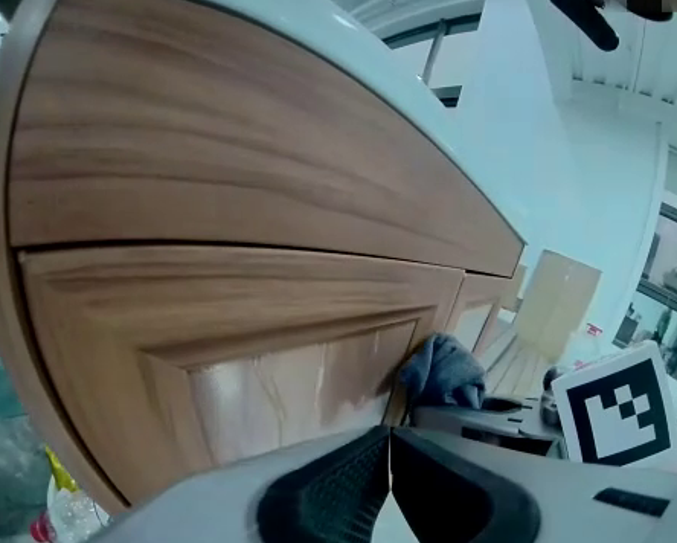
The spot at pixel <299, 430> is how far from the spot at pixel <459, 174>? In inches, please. That's roughly 8.4 inches.
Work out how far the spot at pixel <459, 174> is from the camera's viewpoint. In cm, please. The depth is 14.5 centimeters.
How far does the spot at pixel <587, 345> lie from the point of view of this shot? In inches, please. About 41.8 inches.
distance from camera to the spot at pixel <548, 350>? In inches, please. 60.4 inches.
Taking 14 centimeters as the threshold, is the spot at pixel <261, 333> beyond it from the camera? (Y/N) N
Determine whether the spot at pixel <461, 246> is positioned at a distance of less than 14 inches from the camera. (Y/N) Y
